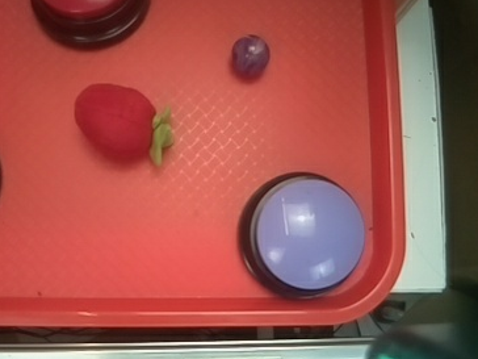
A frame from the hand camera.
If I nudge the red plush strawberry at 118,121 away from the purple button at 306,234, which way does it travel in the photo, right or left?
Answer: left
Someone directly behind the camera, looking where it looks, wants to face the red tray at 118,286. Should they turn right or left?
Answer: left
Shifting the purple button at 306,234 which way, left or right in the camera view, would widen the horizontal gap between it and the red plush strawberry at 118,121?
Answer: right
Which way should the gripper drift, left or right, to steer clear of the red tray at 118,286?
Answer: right
